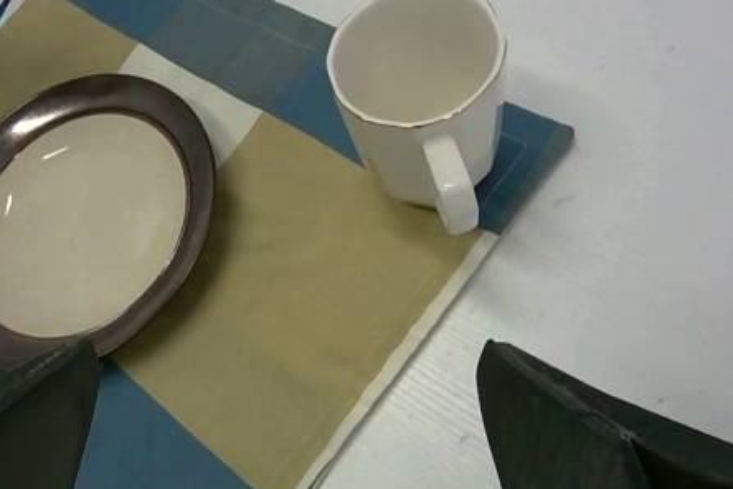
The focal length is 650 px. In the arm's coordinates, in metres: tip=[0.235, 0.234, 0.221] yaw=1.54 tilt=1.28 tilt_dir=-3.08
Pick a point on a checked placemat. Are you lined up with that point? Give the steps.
Checked placemat: at (306, 299)
Spot straight below the gripper: (408, 462)
Gap right in the image ≈ -0.054 m
Gap up in the image ≈ 0.095 m
Image right, in the arm's axes = (cos(yaw), sin(yaw)) = (cos(1.54), sin(1.54)) = (0.031, 1.000)
Image up, in the arm's axes = (-sin(yaw), cos(yaw)) = (-1.000, 0.031)
Move = gap right · image right + gap up · image up = -0.054 · (0.031, 1.000) + 0.095 · (-1.000, 0.031) = (-0.097, -0.051) m
Target = tip + move = (0.235, 0.234) + (-0.097, -0.051) = (0.138, 0.183) m
Length of the move = √((-0.097)² + (-0.051)²) = 0.110 m
Lined up (within 0.02 m)? 0.110 ≥ 0.02, so no
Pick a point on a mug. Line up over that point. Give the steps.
Mug: at (413, 75)
Spot straight below the gripper: (408, 462)
Gap right in the image ≈ 0.026 m
Gap up in the image ≈ 0.193 m
Image right, in the arm's axes = (cos(yaw), sin(yaw)) = (cos(1.54), sin(1.54)) = (0.031, 1.000)
Image up, in the arm's axes = (-sin(yaw), cos(yaw)) = (-1.000, 0.031)
Move = gap right · image right + gap up · image up = 0.026 · (0.031, 1.000) + 0.193 · (-1.000, 0.031) = (-0.192, 0.032) m
Target = tip + move = (0.235, 0.234) + (-0.192, 0.032) = (0.043, 0.266) m
Length of the move = √((-0.192)² + 0.032²) = 0.195 m
Lined up to begin with (within 0.02 m)? 0.195 ≥ 0.02, so no
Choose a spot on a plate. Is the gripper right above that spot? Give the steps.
Plate: at (75, 223)
Spot straight below the gripper: (408, 462)
Gap right in the image ≈ -0.218 m
Gap up in the image ≈ 0.165 m
Image right, in the arm's axes = (cos(yaw), sin(yaw)) = (cos(1.54), sin(1.54)) = (0.031, 1.000)
Image up, in the arm's axes = (-sin(yaw), cos(yaw)) = (-1.000, 0.031)
Move = gap right · image right + gap up · image up = -0.218 · (0.031, 1.000) + 0.165 · (-1.000, 0.031) = (-0.172, -0.213) m
Target = tip + move = (0.235, 0.234) + (-0.172, -0.213) = (0.063, 0.021) m
Length of the move = √((-0.172)² + (-0.213)²) = 0.274 m
Lined up (within 0.02 m)? 0.274 ≥ 0.02, so no
